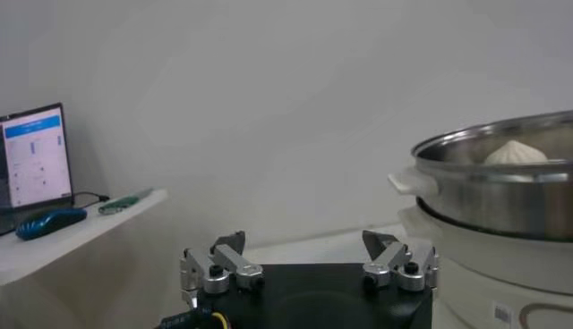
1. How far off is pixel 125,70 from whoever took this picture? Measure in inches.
roughly 28.3in
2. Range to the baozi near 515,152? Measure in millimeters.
roughly 407mm
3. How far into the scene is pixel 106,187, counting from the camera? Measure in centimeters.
roughly 78.1cm
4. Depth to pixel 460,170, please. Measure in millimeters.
roughly 300mm
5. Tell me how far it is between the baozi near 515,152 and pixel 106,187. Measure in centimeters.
roughly 89.0cm
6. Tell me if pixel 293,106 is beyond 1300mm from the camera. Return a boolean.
false
